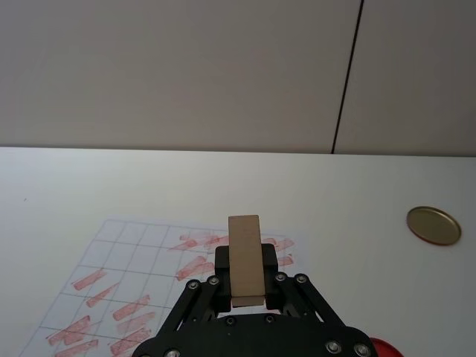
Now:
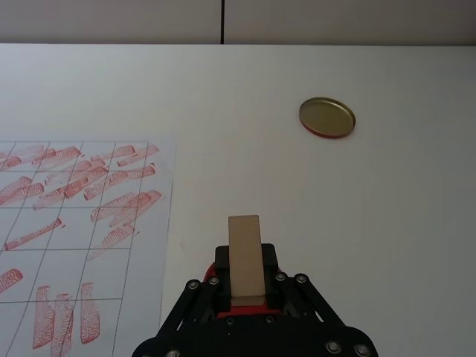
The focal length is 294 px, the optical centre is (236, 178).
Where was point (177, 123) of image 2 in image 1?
[305, 222]
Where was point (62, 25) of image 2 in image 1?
[215, 137]
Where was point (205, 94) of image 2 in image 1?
[325, 197]
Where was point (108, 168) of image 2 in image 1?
hidden
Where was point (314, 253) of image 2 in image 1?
out of view
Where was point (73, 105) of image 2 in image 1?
[227, 201]
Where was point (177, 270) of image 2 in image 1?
hidden
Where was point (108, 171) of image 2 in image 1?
hidden
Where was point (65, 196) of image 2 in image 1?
hidden
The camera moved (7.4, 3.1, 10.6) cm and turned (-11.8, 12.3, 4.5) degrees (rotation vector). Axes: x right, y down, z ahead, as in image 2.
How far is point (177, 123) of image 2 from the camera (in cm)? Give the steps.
Match in image 1: (305, 222)
Lens distortion: small
With the camera's turn undone = (305, 222) rotated by (11.8, -12.3, -4.5) degrees = (241, 158)
Shift in x = 241 − 177 = 64 px
Pixels from centre = 241 − 236 = 5 px
Depth = (focal length × move right − pixels from centre × move ahead) / shift = (294 × 7.4 − 5 × 10.6) / 64 = (2175.6 − 53) / 64 = 2122.6 / 64 = 33.2 cm
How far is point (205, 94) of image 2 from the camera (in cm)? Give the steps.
Match in image 1: (325, 197)
Lens distortion: small
With the camera's turn undone = (325, 197) rotated by (11.8, -12.3, -4.5) degrees = (259, 132)
Shift in x = 259 − 205 = 54 px
Pixels from centre = 259 − 236 = 23 px
Depth = (focal length × move right − pixels from centre × move ahead) / shift = (294 × 7.4 − 23 × 10.6) / 54 = (2175.6 − 243.8) / 54 = 1931.8 / 54 = 35.8 cm
